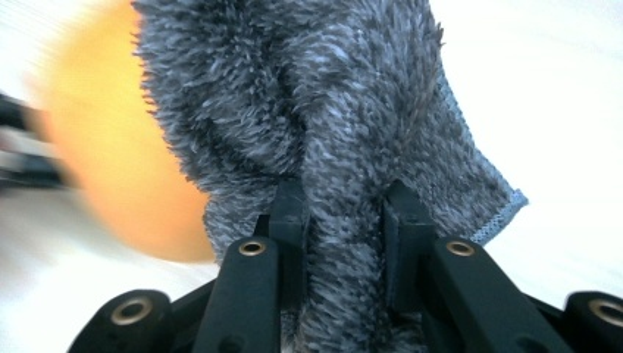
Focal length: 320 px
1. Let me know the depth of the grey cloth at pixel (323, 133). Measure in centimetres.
7.8
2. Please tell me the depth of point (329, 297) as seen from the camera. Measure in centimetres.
7.9
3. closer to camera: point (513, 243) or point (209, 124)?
point (209, 124)
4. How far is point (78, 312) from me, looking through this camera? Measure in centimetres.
20.0
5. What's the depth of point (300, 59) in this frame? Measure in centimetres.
7.7
